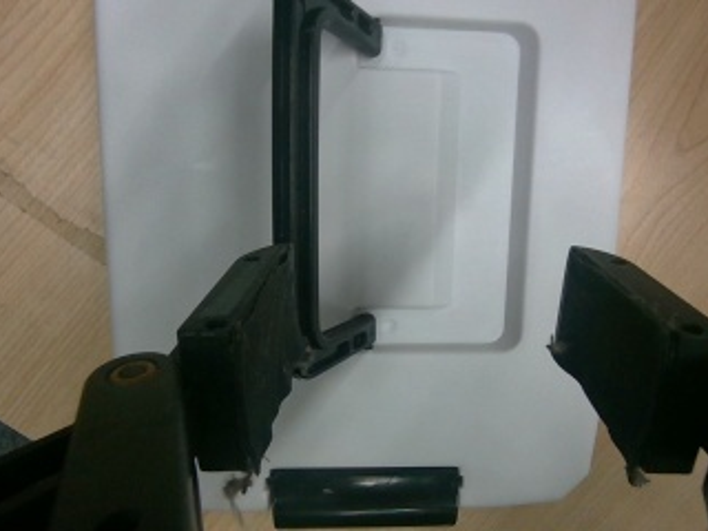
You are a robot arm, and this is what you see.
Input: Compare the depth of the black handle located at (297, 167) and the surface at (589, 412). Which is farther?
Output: Between the surface at (589, 412) and the black handle located at (297, 167), the one that lies farther from the camera is the surface at (589, 412).
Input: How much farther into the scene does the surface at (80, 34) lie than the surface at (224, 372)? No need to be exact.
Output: The range offset of the surface at (80, 34) beyond the surface at (224, 372) is 11cm.
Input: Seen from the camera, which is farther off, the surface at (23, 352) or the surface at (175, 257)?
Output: Between the surface at (23, 352) and the surface at (175, 257), the more distant from the lens is the surface at (23, 352).
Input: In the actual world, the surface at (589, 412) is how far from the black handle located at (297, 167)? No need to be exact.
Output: The segment joining the surface at (589, 412) and the black handle located at (297, 167) has a length of 14cm.
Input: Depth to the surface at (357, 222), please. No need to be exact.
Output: Seen from the camera, the surface at (357, 222) lies at a depth of 16cm.
